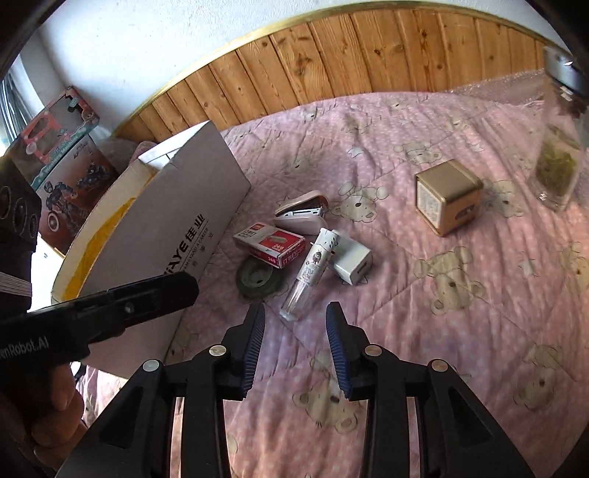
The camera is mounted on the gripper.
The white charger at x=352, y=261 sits 17.4cm from the camera.
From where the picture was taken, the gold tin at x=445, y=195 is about 14.6cm away.
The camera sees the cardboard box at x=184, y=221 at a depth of 22.7cm.
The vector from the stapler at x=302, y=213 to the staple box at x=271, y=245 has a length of 4.8cm.
